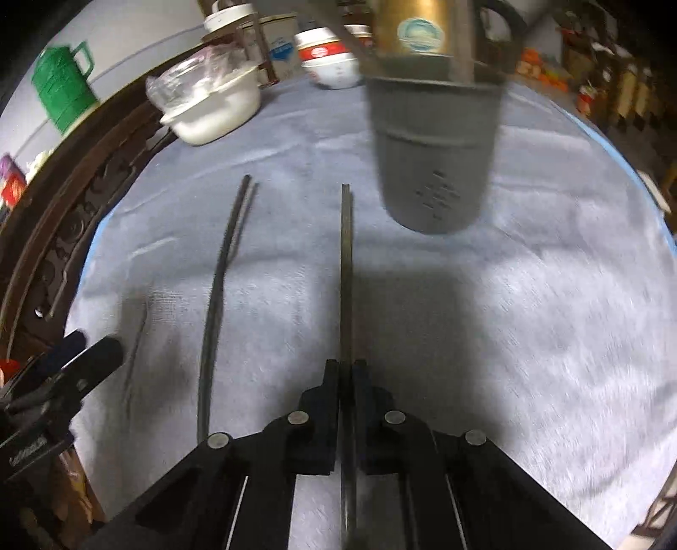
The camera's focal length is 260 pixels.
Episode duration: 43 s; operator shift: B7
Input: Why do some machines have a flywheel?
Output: A flywheel stores rotational energy, which helps keep the machine's speed steady.
Input: Let me know the depth of the spot at pixel [455, 235]. Measure in centimeters. Answer in a sentence.
Output: The camera sees the spot at pixel [455, 235] at a depth of 15.1 cm.
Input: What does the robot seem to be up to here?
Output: It seems to be handling thin dark sticks, perhaps picking them up to put them in the grey container.
Input: Find the distance between the spot at pixel [538, 196] and the camera. Measure in centimeters. Answer in a sentence.
Output: Along the camera's viewing axis, the spot at pixel [538, 196] is 15.3 cm out.
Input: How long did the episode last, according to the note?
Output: The episode lasted 43 seconds.
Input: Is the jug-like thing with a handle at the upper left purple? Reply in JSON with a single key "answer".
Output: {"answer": "no"}
Input: What is the distance between the spot at pixel [418, 366] and the grey-clothed round table @ [529, 317], measured point to point (centimeters)? Answer in a sentence.
Output: The vector from the spot at pixel [418, 366] to the grey-clothed round table @ [529, 317] has a length of 7.1 cm.
Input: Is it the case that the grey utensil holder @ [436, 157] is closer to the camera than the spot at pixel [465, 252]?
Output: yes
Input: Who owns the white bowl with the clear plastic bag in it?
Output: I can't tell from the photo who owns the bowl.
